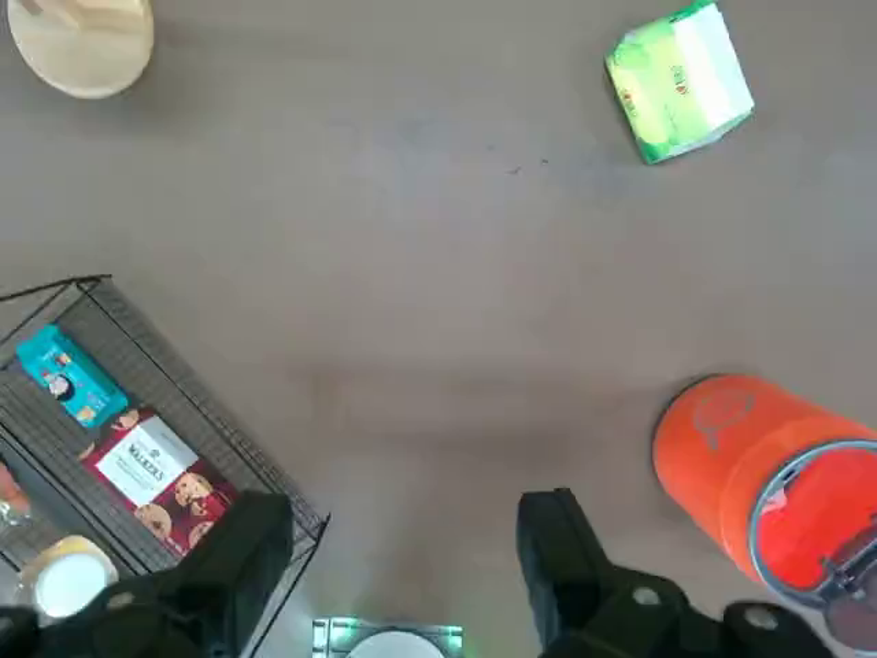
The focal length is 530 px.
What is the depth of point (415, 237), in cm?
61.8
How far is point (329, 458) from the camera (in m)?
0.662
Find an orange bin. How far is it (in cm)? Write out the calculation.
Pixel: (772, 472)
Edge pixels: (743, 570), (848, 419)
Apparent size = √((848 − 743)² + (570 − 419)²) = 184 px
True size ≈ 16.7 cm
Distance = focal length × true size ÷ apparent size = 530 × 16.7 ÷ 184 = 48.1 cm
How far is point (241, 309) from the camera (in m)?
0.631
